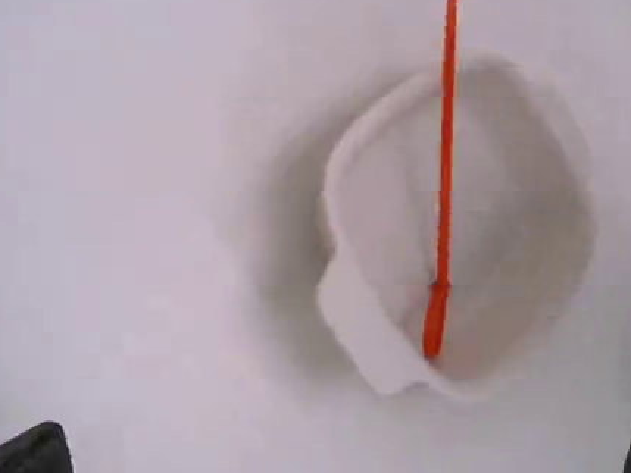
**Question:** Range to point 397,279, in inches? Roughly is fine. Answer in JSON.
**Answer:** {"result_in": 12}

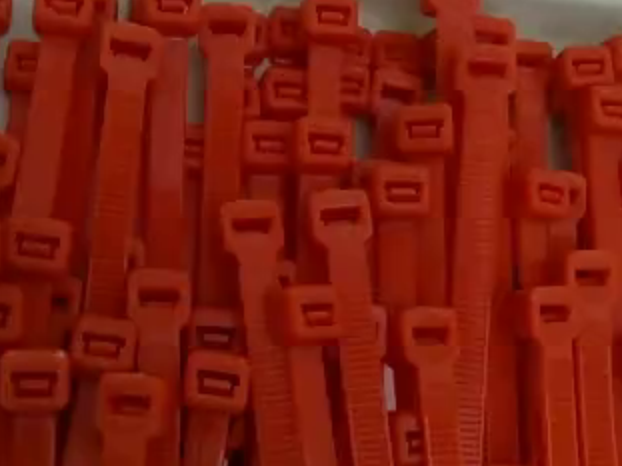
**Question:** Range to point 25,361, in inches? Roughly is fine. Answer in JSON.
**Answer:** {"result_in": 4}

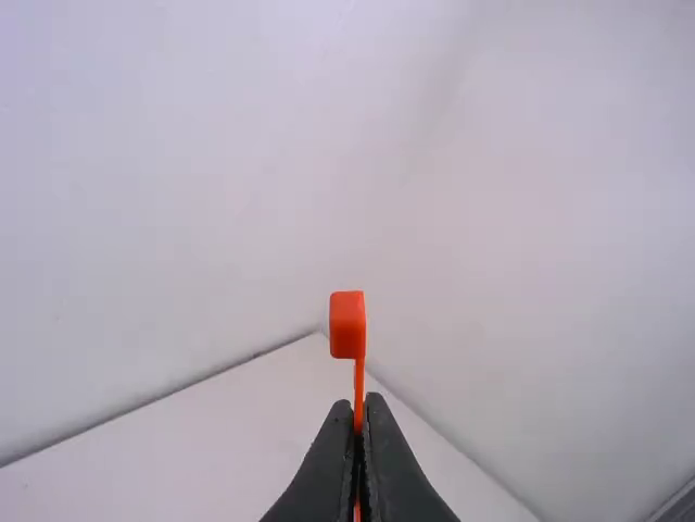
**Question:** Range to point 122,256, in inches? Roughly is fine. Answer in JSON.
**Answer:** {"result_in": 18}

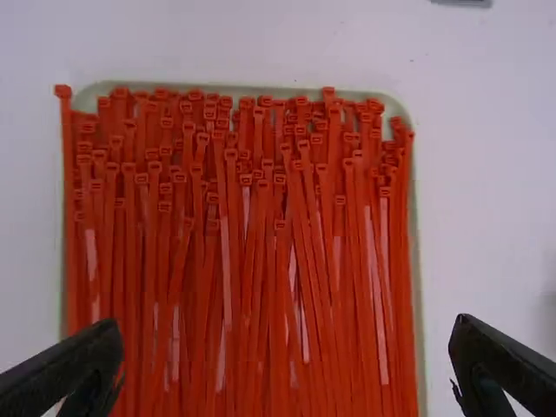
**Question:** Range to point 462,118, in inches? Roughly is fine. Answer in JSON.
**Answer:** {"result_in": 12}

